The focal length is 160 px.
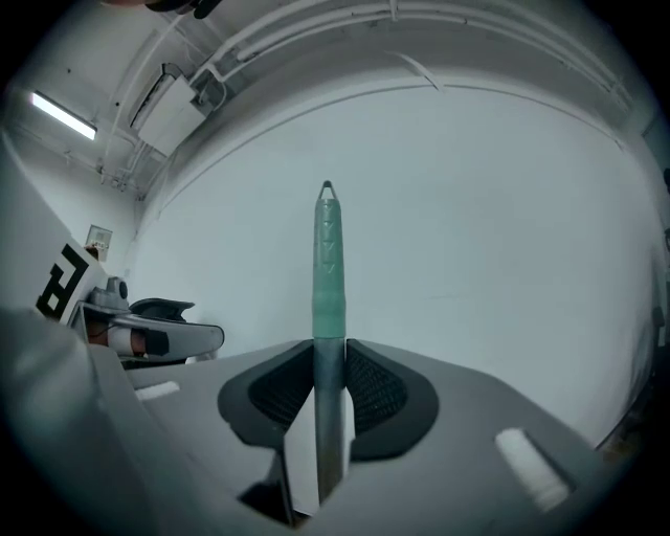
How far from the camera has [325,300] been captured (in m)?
0.096

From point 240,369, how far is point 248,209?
648 millimetres

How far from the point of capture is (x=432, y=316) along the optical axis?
0.344 m

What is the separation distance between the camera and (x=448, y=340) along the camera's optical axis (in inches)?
12.67

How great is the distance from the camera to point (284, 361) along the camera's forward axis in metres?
0.073

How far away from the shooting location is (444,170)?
385mm

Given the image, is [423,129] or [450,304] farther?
[423,129]

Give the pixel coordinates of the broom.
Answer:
[328,263]

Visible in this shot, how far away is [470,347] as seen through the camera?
0.988 ft

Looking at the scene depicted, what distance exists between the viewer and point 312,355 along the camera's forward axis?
96mm

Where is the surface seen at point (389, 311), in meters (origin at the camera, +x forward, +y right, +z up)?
(0.375, 0.136, -0.114)

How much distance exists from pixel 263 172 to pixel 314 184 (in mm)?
282

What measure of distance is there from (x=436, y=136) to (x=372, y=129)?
0.234 meters

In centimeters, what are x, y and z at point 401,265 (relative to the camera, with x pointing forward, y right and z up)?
(38.5, 16.8, 0.1)

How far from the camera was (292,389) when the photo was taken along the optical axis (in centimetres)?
7.8

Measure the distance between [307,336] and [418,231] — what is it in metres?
0.417

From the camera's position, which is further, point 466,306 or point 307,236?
point 307,236

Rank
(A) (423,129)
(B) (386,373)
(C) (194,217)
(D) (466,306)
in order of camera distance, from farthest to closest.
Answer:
(C) (194,217)
(A) (423,129)
(D) (466,306)
(B) (386,373)
